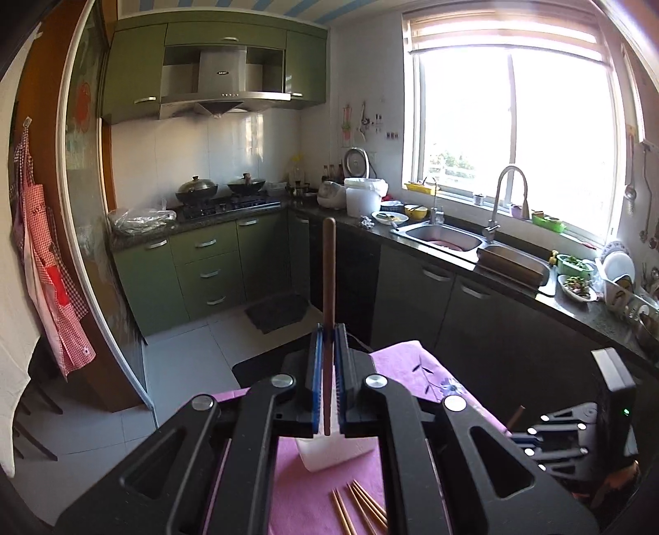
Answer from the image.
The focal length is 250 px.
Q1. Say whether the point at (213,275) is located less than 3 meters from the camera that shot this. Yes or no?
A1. Yes

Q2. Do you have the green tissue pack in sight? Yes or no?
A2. No

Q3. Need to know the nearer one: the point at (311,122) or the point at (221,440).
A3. The point at (221,440)

